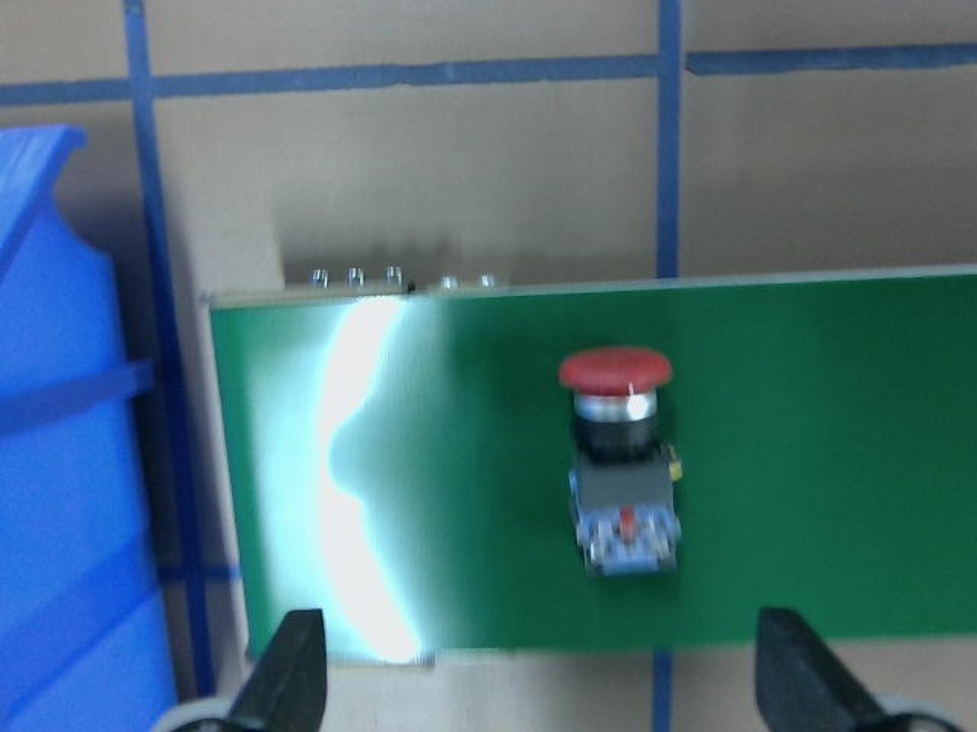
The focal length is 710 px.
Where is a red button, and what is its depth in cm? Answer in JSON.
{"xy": [622, 369], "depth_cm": 26.2}
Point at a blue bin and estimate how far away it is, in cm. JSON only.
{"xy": [83, 626], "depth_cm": 29.2}
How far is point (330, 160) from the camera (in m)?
0.328
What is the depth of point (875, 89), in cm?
31.7
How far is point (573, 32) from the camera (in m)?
0.316
